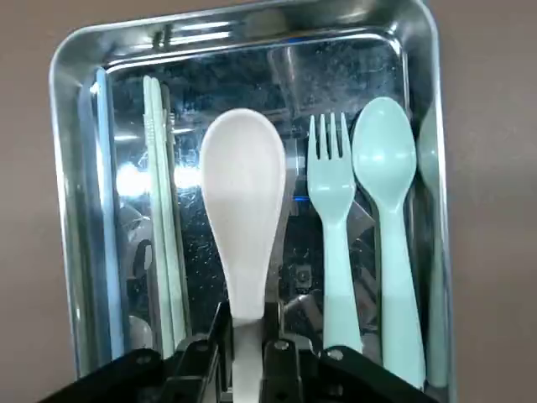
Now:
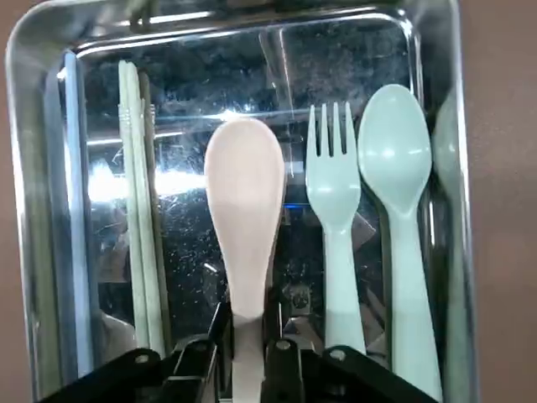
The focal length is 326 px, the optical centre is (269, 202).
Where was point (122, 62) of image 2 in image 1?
[146, 78]
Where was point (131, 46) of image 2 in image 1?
[153, 63]
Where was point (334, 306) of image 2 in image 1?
[331, 293]
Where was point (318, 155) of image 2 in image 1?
[318, 158]
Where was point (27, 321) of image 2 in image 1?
[70, 304]
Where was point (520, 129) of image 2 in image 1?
[495, 135]
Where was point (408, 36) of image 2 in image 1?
[396, 53]
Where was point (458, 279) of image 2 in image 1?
[438, 265]
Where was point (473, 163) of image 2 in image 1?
[454, 164]
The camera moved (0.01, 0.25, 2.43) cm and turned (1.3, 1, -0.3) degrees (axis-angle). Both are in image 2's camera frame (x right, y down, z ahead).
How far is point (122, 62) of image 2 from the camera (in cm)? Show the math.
In image 1: (146, 78)
Lens distortion: small
Corrected for the turn = (146, 78) rotated by (-1.3, -1, 0.3) degrees = (141, 85)
Parallax in y = 85 - 62 = 23 px
Pixels from centre = 85 - 202 = -117 px
Depth = (focal length * move down - pixels from centre * move ahead) / parallax = (326 * 0.25 - (-117) * 2.43) / 23 = (81.5 - (-284.31)) / 23 = 365.81 / 23 = 15.9 cm
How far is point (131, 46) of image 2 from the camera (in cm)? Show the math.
In image 1: (153, 63)
Lens distortion: small
Corrected for the turn = (153, 63) rotated by (-1.3, -1, 0.3) degrees = (148, 70)
Parallax in y = 70 - 46 = 24 px
Pixels from centre = 70 - 202 = -132 px
Depth = (focal length * move down - pixels from centre * move ahead) / parallax = (326 * 0.25 - (-132) * 2.43) / 24 = (81.5 - (-320.76)) / 24 = 402.26 / 24 = 16.8 cm
